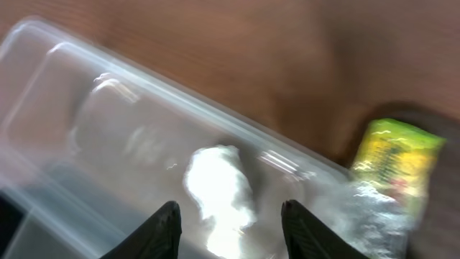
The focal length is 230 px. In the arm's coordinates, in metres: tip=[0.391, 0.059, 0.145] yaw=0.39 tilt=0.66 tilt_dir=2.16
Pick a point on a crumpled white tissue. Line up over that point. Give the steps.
Crumpled white tissue: pixel (220, 189)
Going straight down, the gripper lands at: (252, 190)
Gap right in the image ≈ -0.027 m
Gap up in the image ≈ 0.002 m
Image right, in the arm's axes = (cos(yaw), sin(yaw)) = (cos(0.39), sin(0.39)) = (0.925, 0.380)
Image up, in the arm's axes = (-sin(yaw), cos(yaw)) = (-0.380, 0.925)
Move = gap right × image right + gap up × image up = -0.027 × (0.925, 0.380) + 0.002 × (-0.380, 0.925) = (-0.026, -0.008) m
Target = tip + move = (0.391, 0.059) + (-0.026, -0.008) = (0.365, 0.051) m
Length of the move = √((-0.026)² + (-0.008)²) = 0.027 m
Lined up to begin with (within 0.02 m)? 0.027 ≥ 0.02, so no
